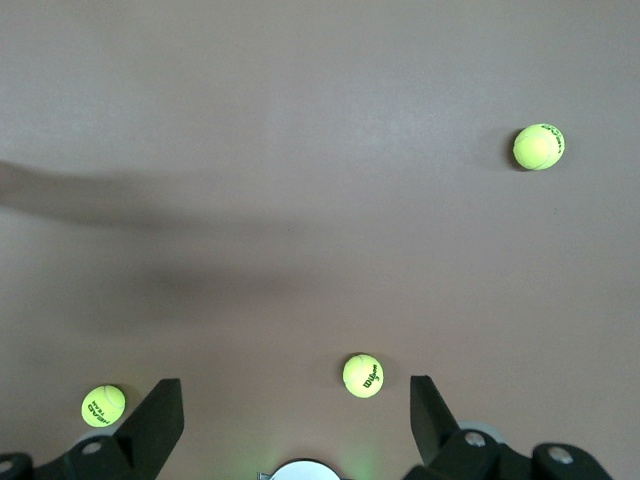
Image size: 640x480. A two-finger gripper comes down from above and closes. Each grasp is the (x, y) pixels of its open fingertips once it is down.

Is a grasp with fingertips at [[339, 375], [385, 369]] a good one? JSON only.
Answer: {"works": true}

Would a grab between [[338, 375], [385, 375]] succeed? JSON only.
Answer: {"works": true}

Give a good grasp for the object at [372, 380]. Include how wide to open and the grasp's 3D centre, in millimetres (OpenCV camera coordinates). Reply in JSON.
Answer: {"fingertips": [[337, 375], [387, 369]], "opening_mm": 85, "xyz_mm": [68, 222, 654]}

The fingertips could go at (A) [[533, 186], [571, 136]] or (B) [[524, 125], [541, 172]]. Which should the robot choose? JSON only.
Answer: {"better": "B", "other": "slips"}

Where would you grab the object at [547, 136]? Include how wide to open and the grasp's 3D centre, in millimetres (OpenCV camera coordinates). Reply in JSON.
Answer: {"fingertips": [[534, 176], [536, 118]], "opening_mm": 86, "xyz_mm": [319, -141, 575]}

